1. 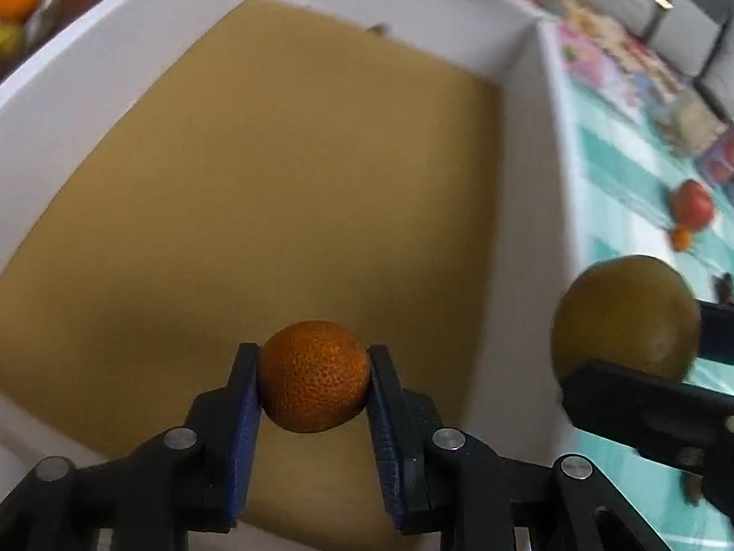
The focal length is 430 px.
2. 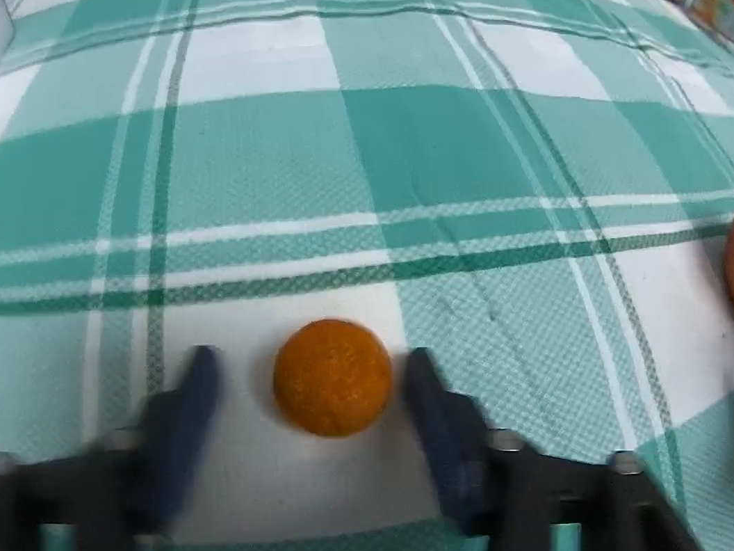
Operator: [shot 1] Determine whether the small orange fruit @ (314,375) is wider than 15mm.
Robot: Yes.
